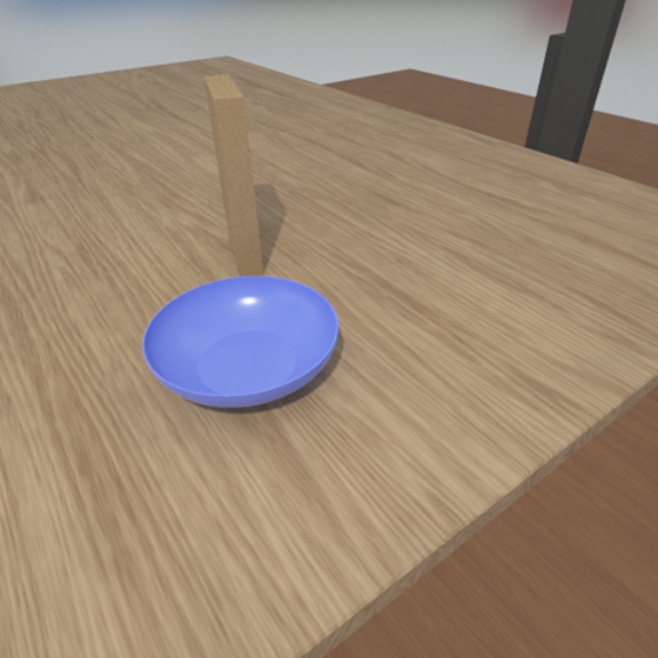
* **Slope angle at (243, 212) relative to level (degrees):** 90°
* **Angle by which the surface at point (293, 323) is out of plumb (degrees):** 57°
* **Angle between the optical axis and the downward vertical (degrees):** 52°
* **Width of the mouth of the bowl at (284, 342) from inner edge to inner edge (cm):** 17.4 cm
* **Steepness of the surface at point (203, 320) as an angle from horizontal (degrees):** 38°
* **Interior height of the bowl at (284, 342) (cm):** 4.2 cm
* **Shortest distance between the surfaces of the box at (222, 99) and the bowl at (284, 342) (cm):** 6.8 cm
